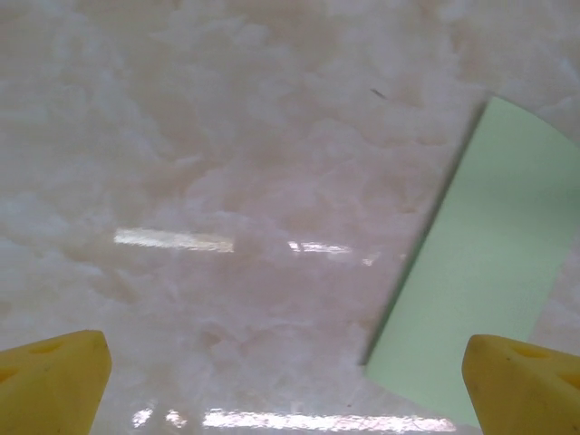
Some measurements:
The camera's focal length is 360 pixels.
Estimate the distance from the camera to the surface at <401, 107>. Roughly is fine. 22 centimeters.
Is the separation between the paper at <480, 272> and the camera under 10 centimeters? No.
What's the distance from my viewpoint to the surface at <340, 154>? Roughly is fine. 22 centimeters.
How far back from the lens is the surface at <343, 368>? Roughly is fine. 22 centimeters.
